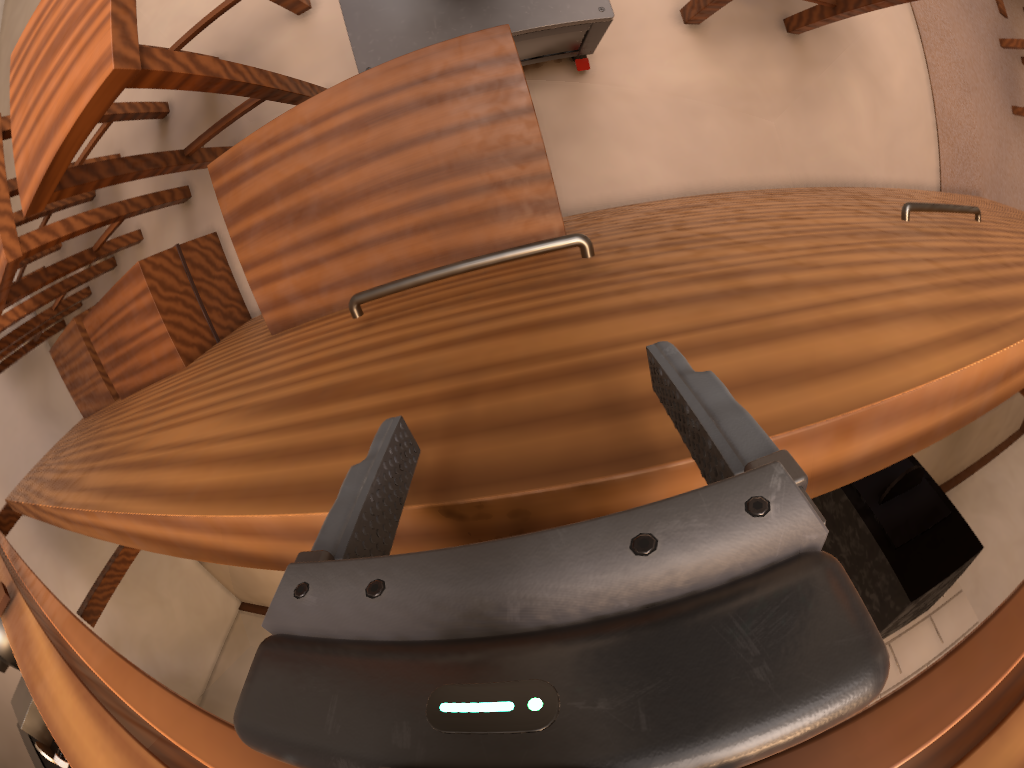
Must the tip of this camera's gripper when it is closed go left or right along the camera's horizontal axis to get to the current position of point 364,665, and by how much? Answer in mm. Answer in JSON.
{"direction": "left", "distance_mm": 30}

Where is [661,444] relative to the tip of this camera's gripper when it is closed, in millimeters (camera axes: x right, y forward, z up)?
(62, 11, -20)

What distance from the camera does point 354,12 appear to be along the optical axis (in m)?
0.426

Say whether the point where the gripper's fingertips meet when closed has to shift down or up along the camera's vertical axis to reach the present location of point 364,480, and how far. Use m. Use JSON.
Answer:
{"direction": "down", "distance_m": 0.025}

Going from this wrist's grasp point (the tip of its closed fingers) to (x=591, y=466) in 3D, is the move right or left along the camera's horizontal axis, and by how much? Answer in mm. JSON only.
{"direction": "right", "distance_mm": 30}

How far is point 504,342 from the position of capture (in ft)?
1.013

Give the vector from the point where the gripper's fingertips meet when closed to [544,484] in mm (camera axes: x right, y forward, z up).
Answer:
(9, 11, -37)

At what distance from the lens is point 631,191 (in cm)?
86.1

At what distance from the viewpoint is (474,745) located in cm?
3.5

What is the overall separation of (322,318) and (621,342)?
554 mm

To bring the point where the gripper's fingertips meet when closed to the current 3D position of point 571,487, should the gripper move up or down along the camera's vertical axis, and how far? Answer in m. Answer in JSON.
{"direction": "down", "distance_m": 0.037}

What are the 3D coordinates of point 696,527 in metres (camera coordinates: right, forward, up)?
(0.030, 0.056, -0.024)

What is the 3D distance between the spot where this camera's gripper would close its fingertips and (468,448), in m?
0.061

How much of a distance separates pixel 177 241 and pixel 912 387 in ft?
5.425

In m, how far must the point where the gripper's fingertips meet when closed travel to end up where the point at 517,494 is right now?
0.043

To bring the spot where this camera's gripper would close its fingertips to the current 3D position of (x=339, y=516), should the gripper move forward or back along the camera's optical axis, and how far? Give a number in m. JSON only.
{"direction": "back", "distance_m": 0.047}

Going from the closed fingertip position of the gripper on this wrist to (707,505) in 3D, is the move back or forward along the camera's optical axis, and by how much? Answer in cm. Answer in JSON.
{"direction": "back", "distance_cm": 9.6}

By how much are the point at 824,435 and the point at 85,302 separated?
240.5 centimetres

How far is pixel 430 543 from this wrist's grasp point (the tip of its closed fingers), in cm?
9.5

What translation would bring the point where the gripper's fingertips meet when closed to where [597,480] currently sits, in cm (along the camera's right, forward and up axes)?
(3.1, 0.5, -3.4)
